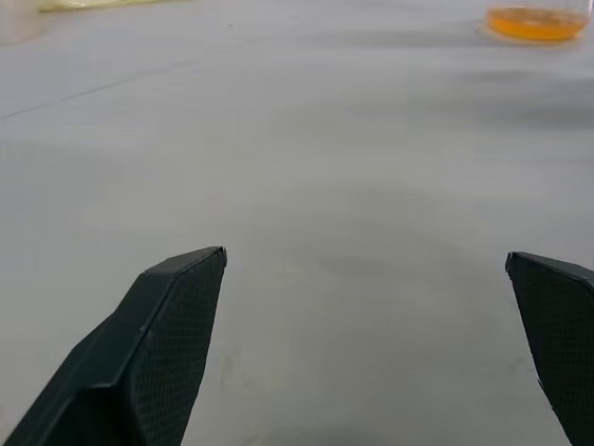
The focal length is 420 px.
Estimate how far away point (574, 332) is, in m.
0.073
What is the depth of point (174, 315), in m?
0.070
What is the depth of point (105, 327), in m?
0.063
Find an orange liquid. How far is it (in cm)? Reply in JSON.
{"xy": [536, 24], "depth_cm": 37.4}
